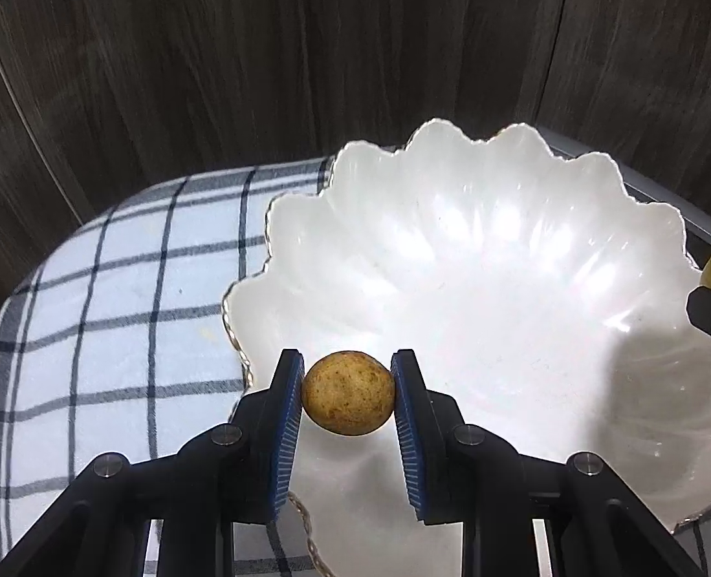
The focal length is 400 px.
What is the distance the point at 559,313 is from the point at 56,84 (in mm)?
495

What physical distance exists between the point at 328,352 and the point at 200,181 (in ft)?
0.66

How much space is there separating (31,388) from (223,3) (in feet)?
1.58

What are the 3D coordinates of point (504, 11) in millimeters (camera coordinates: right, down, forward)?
(179, -319, 358)

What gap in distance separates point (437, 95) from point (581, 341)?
0.42m

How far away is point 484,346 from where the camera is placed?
225mm

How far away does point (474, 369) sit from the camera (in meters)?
0.22

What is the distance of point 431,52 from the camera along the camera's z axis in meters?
0.46

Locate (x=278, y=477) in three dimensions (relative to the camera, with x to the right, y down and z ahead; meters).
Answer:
(-0.015, 0.037, 0.070)

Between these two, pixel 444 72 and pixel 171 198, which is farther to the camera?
pixel 444 72

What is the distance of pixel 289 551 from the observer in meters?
0.17

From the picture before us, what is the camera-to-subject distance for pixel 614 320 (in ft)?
0.74

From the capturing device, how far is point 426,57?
0.47m

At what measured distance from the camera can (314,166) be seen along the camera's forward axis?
32.4 centimetres

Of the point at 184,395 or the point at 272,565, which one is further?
the point at 184,395

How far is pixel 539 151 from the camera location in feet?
0.79

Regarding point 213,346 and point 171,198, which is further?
point 171,198

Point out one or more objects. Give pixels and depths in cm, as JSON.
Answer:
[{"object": "scalloped white bowl", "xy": [481, 183], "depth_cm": 25.5}, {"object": "checked cloth", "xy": [123, 272], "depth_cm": 25.9}, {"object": "small speckled yellow-brown fruit", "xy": [347, 392], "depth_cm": 10.3}]
